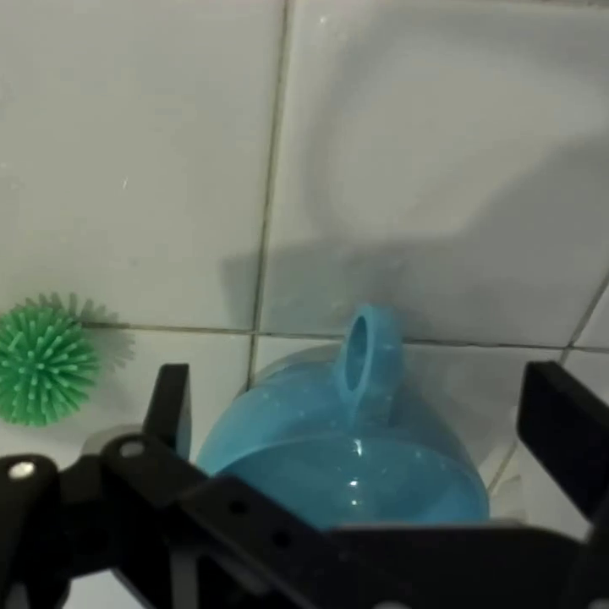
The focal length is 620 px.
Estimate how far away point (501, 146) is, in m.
0.168
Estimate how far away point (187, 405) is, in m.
0.144
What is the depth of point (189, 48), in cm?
15.2
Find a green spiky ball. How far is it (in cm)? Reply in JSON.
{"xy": [35, 356], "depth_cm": 18.5}
